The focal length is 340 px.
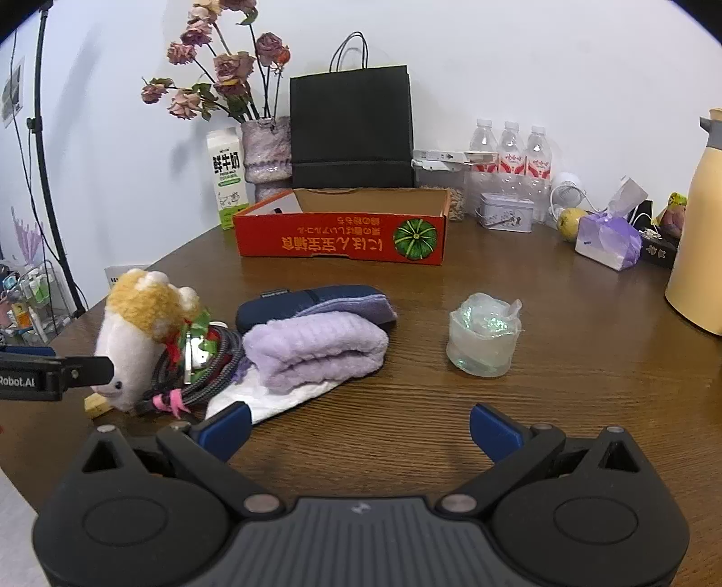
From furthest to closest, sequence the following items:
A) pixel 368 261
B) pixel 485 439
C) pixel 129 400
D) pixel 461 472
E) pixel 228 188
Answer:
1. pixel 228 188
2. pixel 368 261
3. pixel 129 400
4. pixel 461 472
5. pixel 485 439

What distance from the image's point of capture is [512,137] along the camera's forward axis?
59.2 centimetres

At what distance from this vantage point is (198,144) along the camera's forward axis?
0.77 m

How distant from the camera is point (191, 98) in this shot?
50.1 centimetres

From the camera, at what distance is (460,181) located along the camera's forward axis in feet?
1.97

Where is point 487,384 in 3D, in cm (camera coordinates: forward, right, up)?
(24.8, 9.9, -4.6)

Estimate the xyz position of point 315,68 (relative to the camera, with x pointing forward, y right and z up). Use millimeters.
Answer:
(610, -108, 603)

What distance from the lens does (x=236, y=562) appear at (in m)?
0.04

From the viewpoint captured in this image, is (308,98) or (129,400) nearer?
(129,400)

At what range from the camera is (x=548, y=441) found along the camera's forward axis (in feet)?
0.25

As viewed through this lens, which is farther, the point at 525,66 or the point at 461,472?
the point at 525,66

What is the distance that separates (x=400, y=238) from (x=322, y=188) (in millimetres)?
313

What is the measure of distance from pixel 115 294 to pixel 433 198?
55.8 cm

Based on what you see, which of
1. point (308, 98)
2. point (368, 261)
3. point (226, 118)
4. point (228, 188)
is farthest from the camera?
point (226, 118)

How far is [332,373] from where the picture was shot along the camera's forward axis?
0.784ft

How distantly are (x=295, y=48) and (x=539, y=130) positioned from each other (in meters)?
0.59

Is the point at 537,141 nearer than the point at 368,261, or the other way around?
the point at 368,261

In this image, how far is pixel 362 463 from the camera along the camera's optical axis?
19.5cm

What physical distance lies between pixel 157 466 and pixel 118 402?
0.20 metres

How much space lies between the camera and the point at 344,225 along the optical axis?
44.8 cm

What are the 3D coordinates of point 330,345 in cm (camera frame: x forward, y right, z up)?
(22.6, -2.1, -1.3)

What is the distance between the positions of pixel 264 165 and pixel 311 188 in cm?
11.9

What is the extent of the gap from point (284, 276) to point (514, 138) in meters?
0.57
